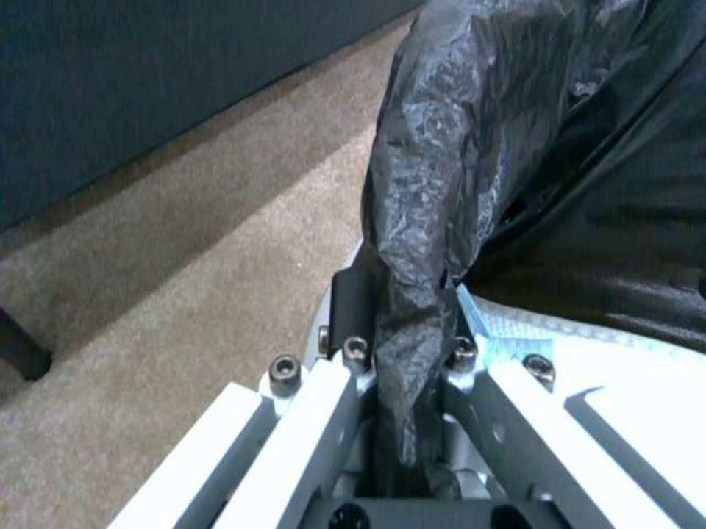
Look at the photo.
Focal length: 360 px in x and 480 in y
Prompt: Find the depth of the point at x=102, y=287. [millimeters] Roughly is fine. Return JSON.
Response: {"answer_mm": 421}

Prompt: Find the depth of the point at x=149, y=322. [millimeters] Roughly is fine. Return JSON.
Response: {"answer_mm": 420}

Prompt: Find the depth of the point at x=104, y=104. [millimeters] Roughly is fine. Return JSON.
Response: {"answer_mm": 239}

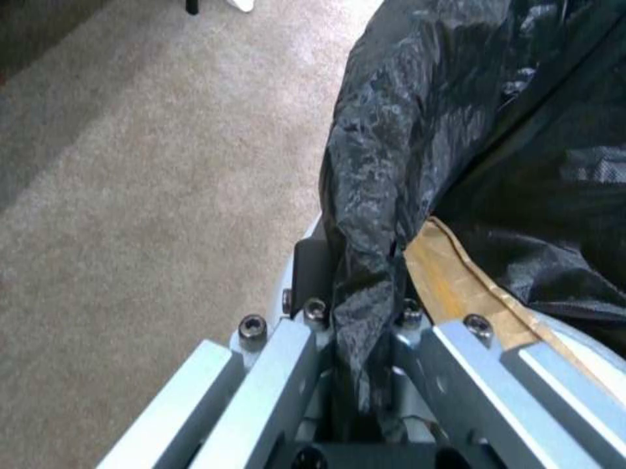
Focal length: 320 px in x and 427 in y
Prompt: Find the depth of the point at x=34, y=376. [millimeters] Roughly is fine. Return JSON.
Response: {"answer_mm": 351}

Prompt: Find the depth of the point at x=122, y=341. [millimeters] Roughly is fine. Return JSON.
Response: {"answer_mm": 392}

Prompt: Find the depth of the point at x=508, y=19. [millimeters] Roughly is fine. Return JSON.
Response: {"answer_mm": 149}

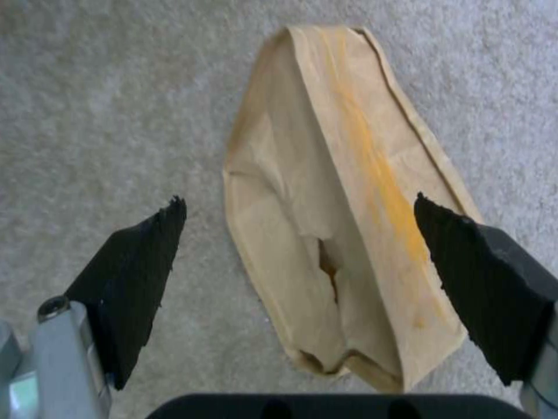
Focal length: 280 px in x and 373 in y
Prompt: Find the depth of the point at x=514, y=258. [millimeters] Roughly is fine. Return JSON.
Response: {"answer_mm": 81}

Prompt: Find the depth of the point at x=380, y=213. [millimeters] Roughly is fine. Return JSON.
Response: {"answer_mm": 121}

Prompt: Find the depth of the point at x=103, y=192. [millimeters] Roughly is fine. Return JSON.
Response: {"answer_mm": 182}

